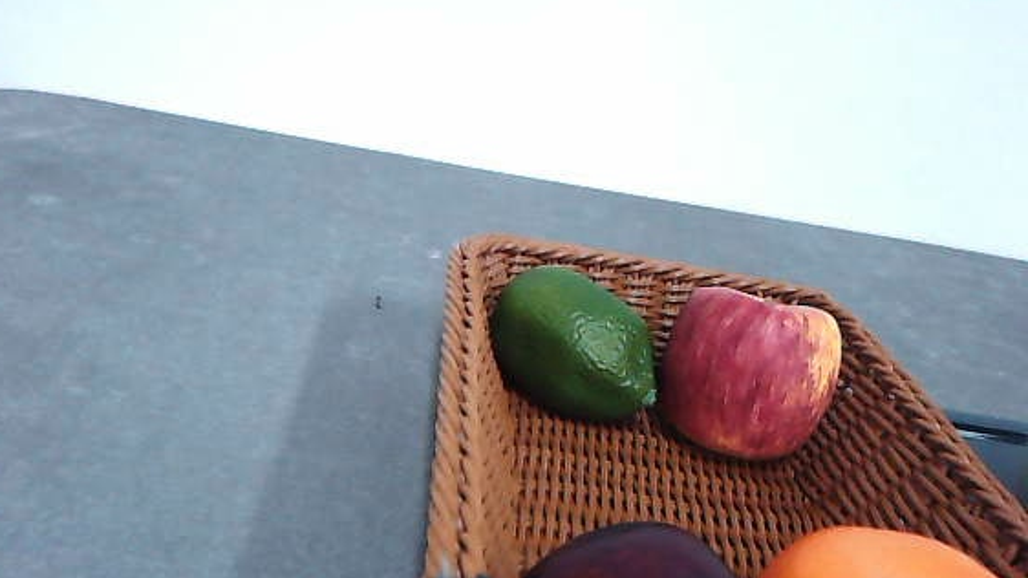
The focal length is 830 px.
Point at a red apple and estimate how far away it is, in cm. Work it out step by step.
Location: (749, 363)
Opposite edges: (663, 356), (832, 395)
Span in pixels = sqrt((832 - 663)^2 + (395 - 356)^2) = 173 px
Physical span: about 6.9 cm
Distance = focal length * physical span / span in pixels = 830 * 6.9 / 173 = 33.1 cm
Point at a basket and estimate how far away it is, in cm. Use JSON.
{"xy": [525, 478], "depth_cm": 33.3}
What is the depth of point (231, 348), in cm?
39.9
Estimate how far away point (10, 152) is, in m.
0.557
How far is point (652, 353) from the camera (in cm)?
35.9
